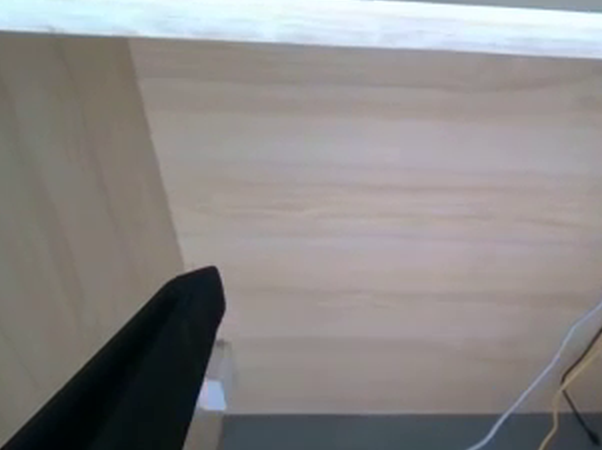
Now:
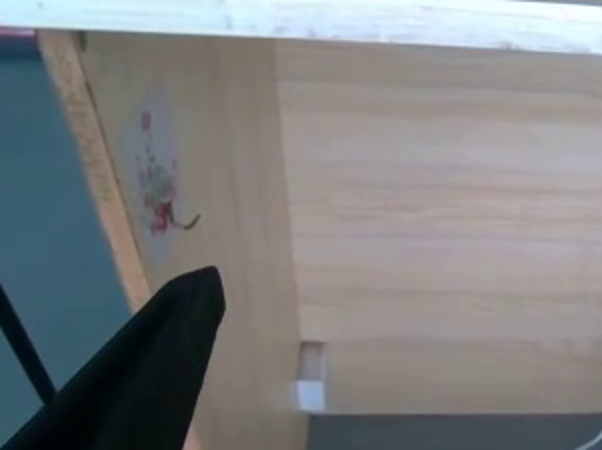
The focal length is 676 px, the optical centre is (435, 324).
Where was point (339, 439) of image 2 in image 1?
[249, 436]
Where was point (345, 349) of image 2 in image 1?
[246, 346]
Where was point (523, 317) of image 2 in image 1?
[422, 315]
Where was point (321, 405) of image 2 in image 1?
[222, 405]
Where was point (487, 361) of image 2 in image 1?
[393, 359]
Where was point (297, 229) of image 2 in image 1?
[178, 225]
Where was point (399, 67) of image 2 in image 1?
[254, 63]
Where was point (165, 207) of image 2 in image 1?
out of view
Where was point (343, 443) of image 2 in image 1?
[253, 440]
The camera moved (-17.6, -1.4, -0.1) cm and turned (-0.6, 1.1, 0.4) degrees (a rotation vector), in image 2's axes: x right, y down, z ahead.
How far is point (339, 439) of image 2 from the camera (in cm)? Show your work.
In image 1: (249, 436)
Lens distortion: small
With the camera's turn undone = (249, 436) rotated by (0.6, -1.1, -0.4) degrees = (236, 431)
Shift in x = 236 − 339 = -103 px
Pixels from centre = 236 − 435 = -199 px
Depth = (focal length × move right − pixels from centre × move ahead) / shift = (676 × (-17.6) − (-199) × (-0.1)) / (-103) = (-11897.6 − 19.9) / (-103) = -11917.5 / (-103) = 115.7 cm
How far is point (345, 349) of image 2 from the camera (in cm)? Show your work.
In image 1: (246, 346)
Lens distortion: small
With the camera's turn undone = (246, 346) rotated by (0.6, -1.1, -0.4) degrees = (232, 340)
Shift in x = 232 − 345 = -113 px
Pixels from centre = 232 − 435 = -203 px
Depth = (focal length × move right − pixels from centre × move ahead) / shift = (676 × (-17.6) − (-203) × (-0.1)) / (-113) = (-11897.6 − 20.3) / (-113) = -11917.9 / (-113) = 105.5 cm
